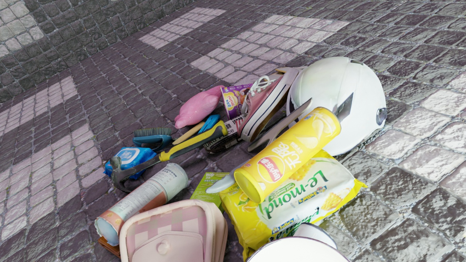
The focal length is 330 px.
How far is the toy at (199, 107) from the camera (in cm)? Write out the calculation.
Opposite edges: (175, 127), (224, 86)
Physical size across the view ≈ 20.0 cm
Size in pixels = √((224 - 175)² + (127 - 86)²) = 64 px
Depth = focal length × physical size / size in pixels = 330 × 20.0 / 64 = 103.1 cm
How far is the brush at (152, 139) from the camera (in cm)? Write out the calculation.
Opposite edges: (132, 141), (172, 138)
Physical size across the view ≈ 12.0 cm
Size in pixels = √((172 - 132)² + (141 - 138)²) = 40 px
Depth = focal length × physical size / size in pixels = 330 × 12.0 / 40 = 99.0 cm
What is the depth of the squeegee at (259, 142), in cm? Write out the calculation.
Opposite edges: (311, 98), (218, 192)
Physical size across the view ≈ 26.5 cm
Size in pixels = √((311 - 218)² + (192 - 98)²) = 132 px
Depth = focal length × physical size / size in pixels = 330 × 26.5 / 132 = 66.2 cm
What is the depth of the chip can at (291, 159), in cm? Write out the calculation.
Opposite edges: (243, 192), (332, 112)
Physical size across the view ≈ 21.8 cm
Size in pixels = √((332 - 243)² + (192 - 112)²) = 120 px
Depth = focal length × physical size / size in pixels = 330 × 21.8 / 120 = 60.0 cm
